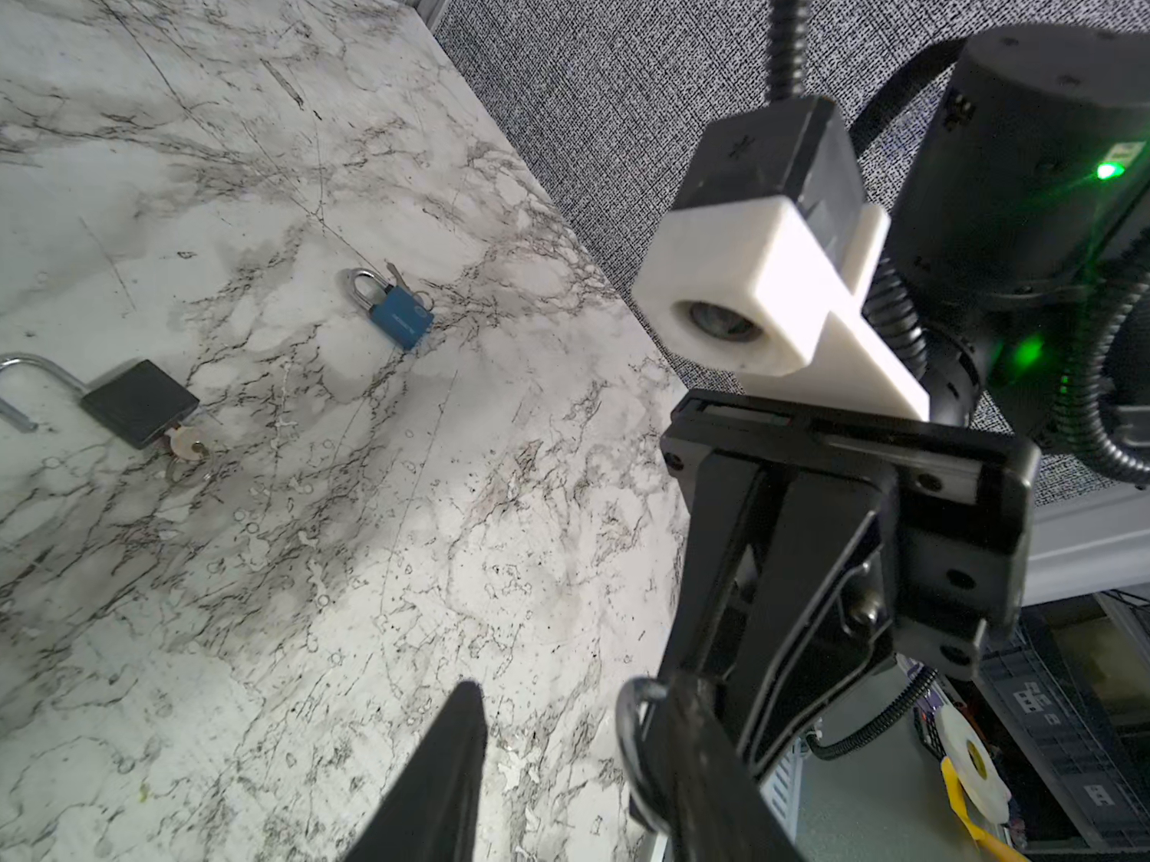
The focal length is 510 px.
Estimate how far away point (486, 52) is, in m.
0.691
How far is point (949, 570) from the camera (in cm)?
14.2
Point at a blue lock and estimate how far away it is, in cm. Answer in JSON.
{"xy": [403, 310], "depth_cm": 36.6}
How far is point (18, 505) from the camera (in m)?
0.198
